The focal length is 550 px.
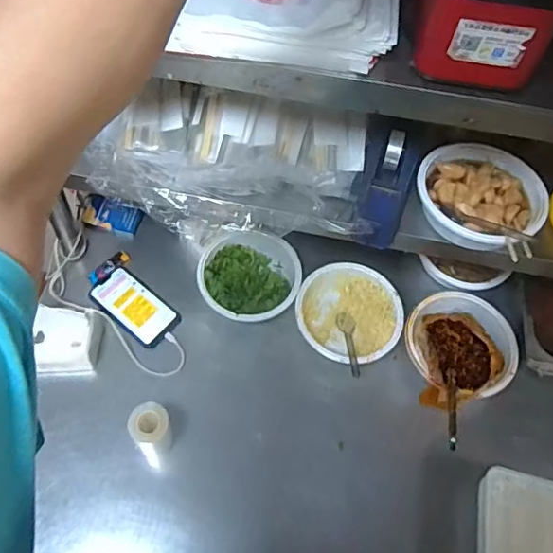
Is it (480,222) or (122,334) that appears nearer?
(480,222)

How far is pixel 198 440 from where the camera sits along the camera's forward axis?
86.4 cm

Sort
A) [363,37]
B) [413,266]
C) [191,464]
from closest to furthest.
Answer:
[363,37], [191,464], [413,266]

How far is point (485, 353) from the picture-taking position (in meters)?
0.892

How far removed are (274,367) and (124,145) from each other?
0.418m

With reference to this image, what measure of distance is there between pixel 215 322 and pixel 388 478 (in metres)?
0.352

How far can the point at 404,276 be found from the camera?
3.503ft

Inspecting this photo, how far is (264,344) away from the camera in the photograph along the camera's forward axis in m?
0.919

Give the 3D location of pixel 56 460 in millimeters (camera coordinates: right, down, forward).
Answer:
(-317, 258, 827)

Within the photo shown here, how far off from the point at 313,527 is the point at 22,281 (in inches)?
27.23

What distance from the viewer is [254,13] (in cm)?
55.3

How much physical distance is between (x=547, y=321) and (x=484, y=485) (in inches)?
11.50

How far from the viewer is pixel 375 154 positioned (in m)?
0.744

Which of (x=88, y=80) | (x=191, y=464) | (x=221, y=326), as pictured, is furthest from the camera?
(x=221, y=326)

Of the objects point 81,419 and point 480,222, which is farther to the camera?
point 81,419

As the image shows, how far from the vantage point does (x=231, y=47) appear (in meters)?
0.552

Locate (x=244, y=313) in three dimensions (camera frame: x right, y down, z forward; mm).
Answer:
(-53, 56, 909)

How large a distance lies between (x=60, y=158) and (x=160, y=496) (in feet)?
2.233

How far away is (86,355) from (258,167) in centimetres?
40.6

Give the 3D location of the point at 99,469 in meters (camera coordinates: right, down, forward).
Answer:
(-0.256, 0.271, 0.834)

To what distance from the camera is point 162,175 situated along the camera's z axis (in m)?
0.775

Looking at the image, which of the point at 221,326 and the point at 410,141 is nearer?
the point at 410,141

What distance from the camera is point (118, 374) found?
90.1 centimetres
